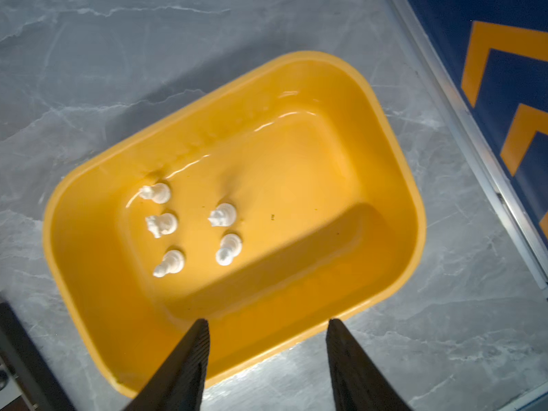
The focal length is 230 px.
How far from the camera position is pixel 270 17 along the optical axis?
8.31 inches

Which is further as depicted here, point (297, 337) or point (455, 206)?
point (455, 206)

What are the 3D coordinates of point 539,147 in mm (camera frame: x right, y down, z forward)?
(250, -51, 224)

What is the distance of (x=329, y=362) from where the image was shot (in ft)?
0.308

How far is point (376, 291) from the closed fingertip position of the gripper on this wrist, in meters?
0.096

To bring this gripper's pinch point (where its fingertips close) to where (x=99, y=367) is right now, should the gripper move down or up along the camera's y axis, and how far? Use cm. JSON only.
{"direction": "down", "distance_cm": 5.6}

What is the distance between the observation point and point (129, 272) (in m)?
0.209

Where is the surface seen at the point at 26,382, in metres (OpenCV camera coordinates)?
(-0.228, 0.152, 0.209)

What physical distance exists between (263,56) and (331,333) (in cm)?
21.7

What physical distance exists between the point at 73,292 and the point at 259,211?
0.484ft

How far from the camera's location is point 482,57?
0.225 m

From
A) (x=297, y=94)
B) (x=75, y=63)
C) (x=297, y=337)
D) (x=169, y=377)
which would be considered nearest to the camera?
(x=169, y=377)

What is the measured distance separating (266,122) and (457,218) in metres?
0.196

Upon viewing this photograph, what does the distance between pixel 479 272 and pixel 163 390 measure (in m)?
0.274

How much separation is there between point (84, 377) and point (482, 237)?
1.319 ft

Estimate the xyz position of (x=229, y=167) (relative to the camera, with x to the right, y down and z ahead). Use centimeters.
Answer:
(-4.2, -3.3, 21.3)

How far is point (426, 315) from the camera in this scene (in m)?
0.225

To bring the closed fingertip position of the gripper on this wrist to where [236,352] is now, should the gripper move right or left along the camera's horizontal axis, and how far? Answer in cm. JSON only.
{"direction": "left", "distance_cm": 2.4}

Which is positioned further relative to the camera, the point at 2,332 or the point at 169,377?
the point at 2,332

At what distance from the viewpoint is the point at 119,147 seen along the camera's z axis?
149 millimetres

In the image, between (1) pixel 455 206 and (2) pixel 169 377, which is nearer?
(2) pixel 169 377

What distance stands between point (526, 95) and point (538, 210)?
12.3cm

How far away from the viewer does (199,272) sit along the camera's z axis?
0.217m

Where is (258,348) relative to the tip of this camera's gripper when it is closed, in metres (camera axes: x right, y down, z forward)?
(-0.007, 0.044, 0.066)

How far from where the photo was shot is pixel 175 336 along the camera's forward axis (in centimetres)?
21.1

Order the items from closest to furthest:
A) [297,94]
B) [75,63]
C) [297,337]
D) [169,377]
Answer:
[169,377], [297,337], [297,94], [75,63]

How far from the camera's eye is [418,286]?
22.4 centimetres
